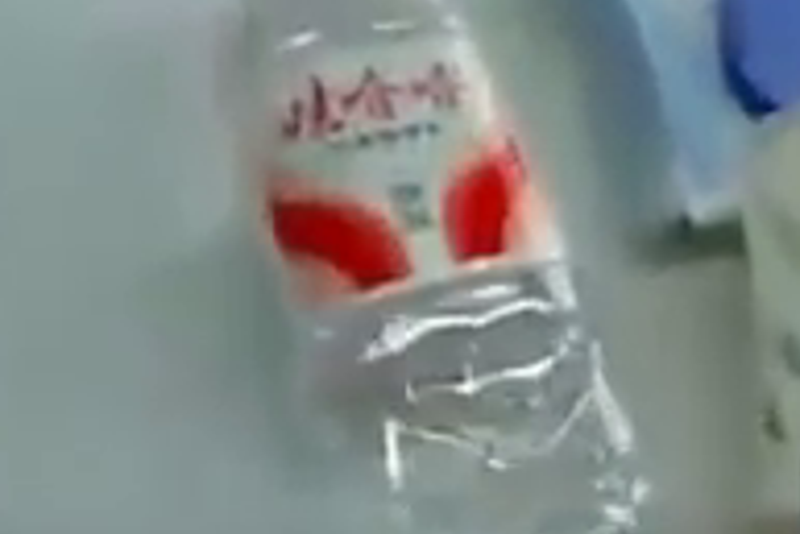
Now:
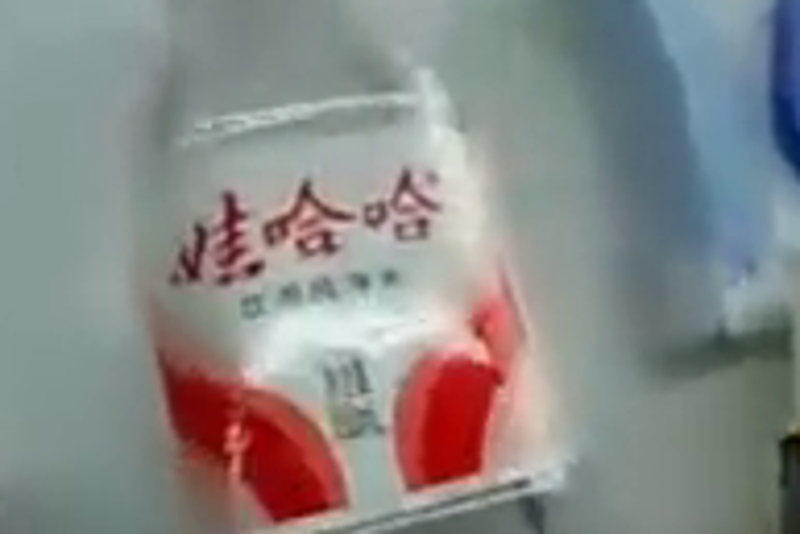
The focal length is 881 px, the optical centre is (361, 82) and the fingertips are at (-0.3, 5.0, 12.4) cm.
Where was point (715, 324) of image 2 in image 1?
[680, 214]
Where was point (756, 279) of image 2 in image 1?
[715, 190]
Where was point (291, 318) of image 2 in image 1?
[365, 157]
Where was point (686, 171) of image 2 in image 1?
[652, 111]
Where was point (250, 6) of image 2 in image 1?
out of view
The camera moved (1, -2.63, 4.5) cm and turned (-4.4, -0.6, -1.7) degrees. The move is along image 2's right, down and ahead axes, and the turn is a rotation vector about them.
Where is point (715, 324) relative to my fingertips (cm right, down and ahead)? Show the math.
Same point in image 1: (680, 214)
Lens distortion: large, but it mostly cancels out here
With the camera's turn undone = (680, 214) rotated by (4.4, 0.6, 1.7) degrees = (685, 155)
Parallax in y = 155 - 324 = -169 px
Pixels from centre = 155 - 82 = 73 px
Depth = (focal length * move down - pixels from centre * move ahead) / parallax = (881 * (-2.63) - 73 * 4.5) / (-169) = (-2317.03 - 328.5) / (-169) = -2645.53 / (-169) = 15.7 cm
Right of the camera: about 6.9 cm
Down from the camera: about 4.7 cm
Offset = (right, down, depth) - fingertips = (6.9, 4.7, 15.7) - (-0.3, 5.0, 12.4) = (7.2, -0.3, 3.3) cm
Between the fingers? no
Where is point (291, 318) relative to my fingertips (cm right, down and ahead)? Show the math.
Same point in image 1: (365, 157)
Lens distortion: small
With the camera's turn undone = (365, 157) rotated by (4.4, 0.6, 1.7) degrees = (373, 89)
Parallax in y = 89 - 318 = -229 px
Pixels from centre = 89 - 82 = 7 px
Depth = (focal length * move down - pixels from centre * move ahead) / parallax = (881 * (-2.63) - 7 * 4.5) / (-229) = (-2317.03 - 31.5) / (-229) = -2348.53 / (-229) = 10.3 cm
Right of the camera = (x - centre x) * depth / focal length = (291 - 361) * 10.3 / 881 = -0.8 cm
Down from the camera = (y - centre y) * depth / focal length = (318 - 82) * 10.3 / 881 = 2.8 cm
Offset = (right, down, depth) - fingertips = (-0.8, 2.8, 10.3) - (-0.3, 5.0, 12.4) = (-0.5, -2.2, -2.1) cm
Between the fingers? no
